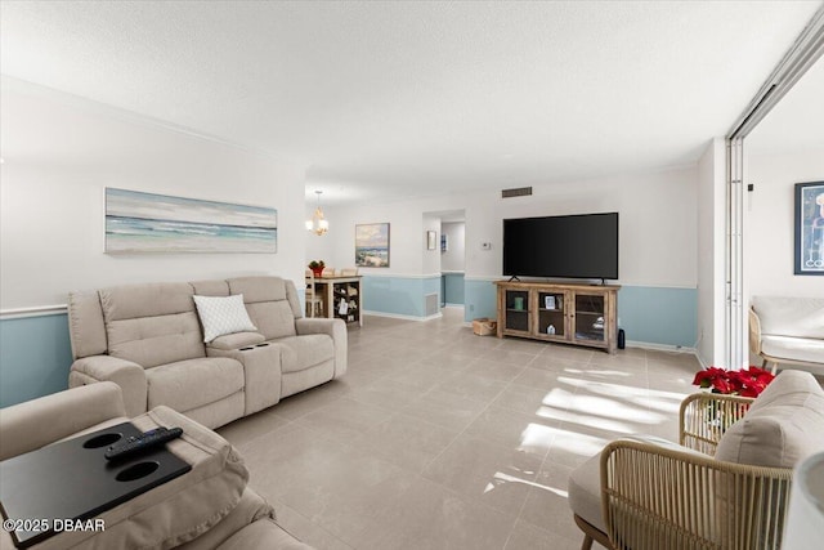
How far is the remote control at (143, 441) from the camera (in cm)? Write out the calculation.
Edges: (104, 457), (182, 429)
Actual span across the view: about 26.6 cm
Span in pixels = sqrt((182 - 104)^2 + (457 - 429)^2) = 83 px
Focal length: about 370 px
Distance = focal length * actual span / span in pixels = 370 * 26.6 / 83 = 118.6 cm
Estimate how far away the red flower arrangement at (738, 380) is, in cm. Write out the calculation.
Edges: (695, 374), (769, 383)
Actual span across the view: about 36.0 cm
Span in pixels = sqrt((769 - 695)^2 + (383 - 374)^2) = 75 px
Distance = focal length * actual span / span in pixels = 370 * 36.0 / 75 = 177.6 cm
